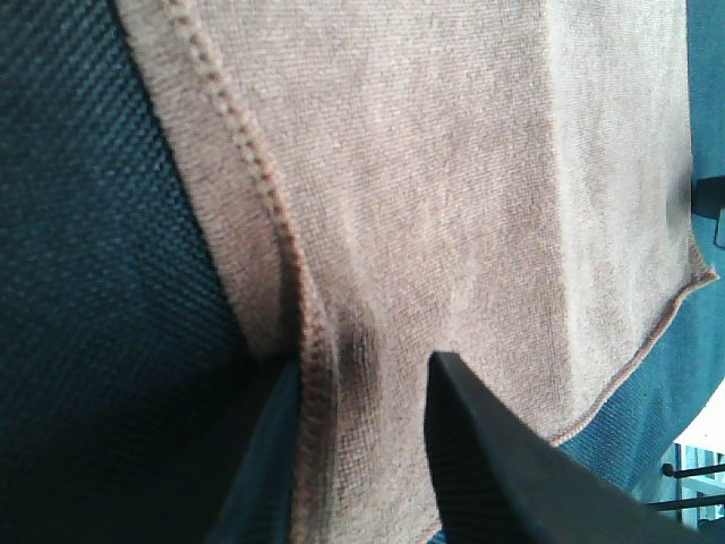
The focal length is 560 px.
measured depth of the point at (657, 209) = 27.7 cm
the point at (655, 391) depth from viewpoint = 28.4 cm
the point at (666, 315) depth from viewpoint = 28.9 cm
depth difference (the point at (641, 415) farther than the point at (310, 337)) = 15.1 cm
closer: the point at (32, 282) or the point at (458, 326) = The point at (32, 282)
3D distance between the point at (32, 282) and the point at (666, 315) = 29.2 cm
distance from the point at (655, 391) to the point at (458, 326) = 17.8 cm
